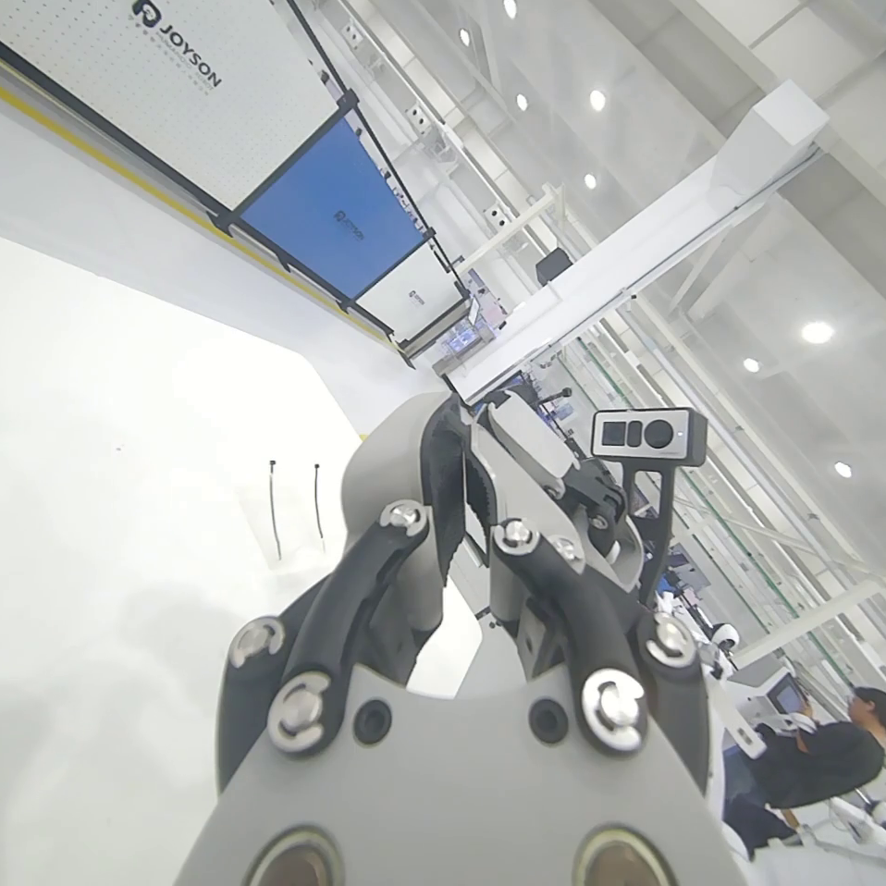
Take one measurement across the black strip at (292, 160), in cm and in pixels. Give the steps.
Actual size: about 79.0 cm
Opposite edges: (243, 213), (355, 94)
Size in pixels = sqrt((355 - 243)^2 + (213 - 94)^2) = 163 px
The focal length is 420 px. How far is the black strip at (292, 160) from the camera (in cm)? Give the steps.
Distance from the camera = focal length * actual size / size in pixels = 420 * 79.0 / 163 = 203.6 cm
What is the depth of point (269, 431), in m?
0.523
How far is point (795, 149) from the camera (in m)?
2.044
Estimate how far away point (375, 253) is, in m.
2.861
